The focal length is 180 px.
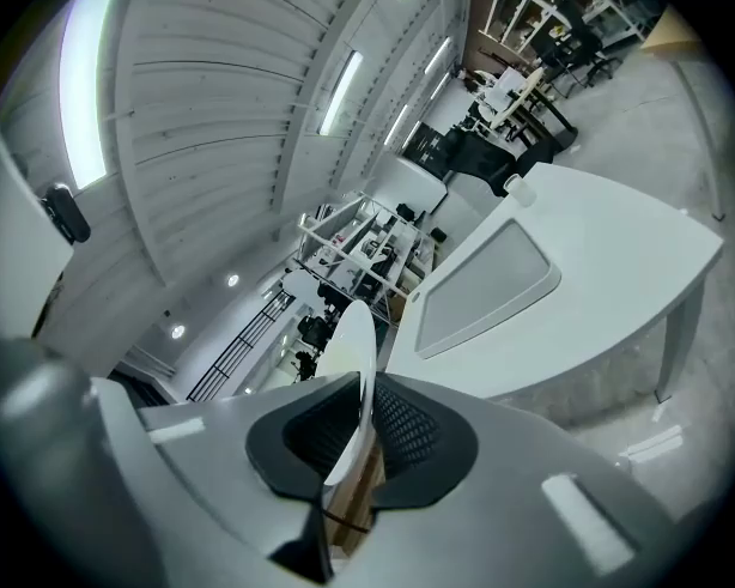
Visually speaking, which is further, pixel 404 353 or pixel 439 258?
pixel 439 258

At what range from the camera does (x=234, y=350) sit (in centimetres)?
559.0

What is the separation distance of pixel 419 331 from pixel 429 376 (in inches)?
5.91

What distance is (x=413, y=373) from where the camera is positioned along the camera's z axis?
430 mm

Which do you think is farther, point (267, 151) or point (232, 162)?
point (267, 151)

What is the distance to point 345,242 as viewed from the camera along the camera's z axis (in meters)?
2.022

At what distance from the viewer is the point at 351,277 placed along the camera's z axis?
237.4 centimetres

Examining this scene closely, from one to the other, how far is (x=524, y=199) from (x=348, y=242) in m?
1.940

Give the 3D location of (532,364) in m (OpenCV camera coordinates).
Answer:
(0.211, 0.093, 0.176)

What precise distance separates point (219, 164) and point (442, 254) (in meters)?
3.139

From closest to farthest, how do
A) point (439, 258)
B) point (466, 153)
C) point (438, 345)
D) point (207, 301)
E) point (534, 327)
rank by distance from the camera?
1. point (534, 327)
2. point (438, 345)
3. point (466, 153)
4. point (439, 258)
5. point (207, 301)

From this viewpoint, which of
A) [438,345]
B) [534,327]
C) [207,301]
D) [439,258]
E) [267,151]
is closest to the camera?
[534,327]

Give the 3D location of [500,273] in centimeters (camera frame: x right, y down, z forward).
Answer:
(26.6, -3.9, 31.0)

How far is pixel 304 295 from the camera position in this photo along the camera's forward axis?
7427mm

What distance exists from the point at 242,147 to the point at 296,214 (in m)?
1.586

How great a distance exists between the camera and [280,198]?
7.217ft

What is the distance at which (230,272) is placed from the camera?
5.926 metres

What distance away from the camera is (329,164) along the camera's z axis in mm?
2991

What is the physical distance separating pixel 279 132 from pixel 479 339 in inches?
100.79

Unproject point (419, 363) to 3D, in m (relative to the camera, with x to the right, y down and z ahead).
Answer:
(0.131, 0.177, 0.433)

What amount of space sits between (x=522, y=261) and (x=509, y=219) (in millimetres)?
142

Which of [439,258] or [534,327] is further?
[439,258]

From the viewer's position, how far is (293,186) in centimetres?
252.8
